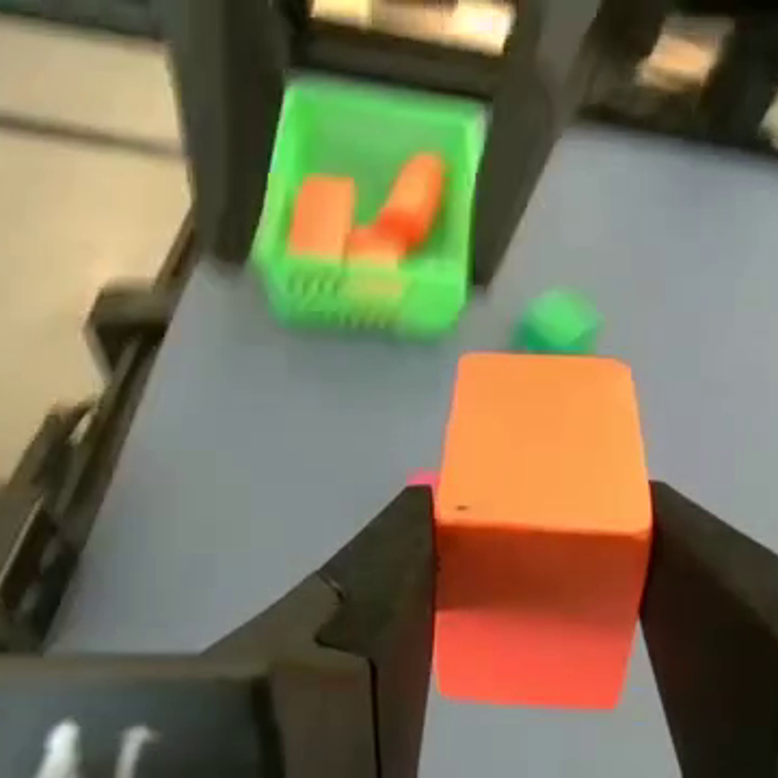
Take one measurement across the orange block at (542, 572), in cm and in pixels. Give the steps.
Real size ≈ 5.6 cm
Edge pixels: (542, 355), (542, 705)
Size in the image = 705 − 355 = 350 px
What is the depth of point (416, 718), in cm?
8.3
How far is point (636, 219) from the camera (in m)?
0.47
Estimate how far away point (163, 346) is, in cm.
33.4
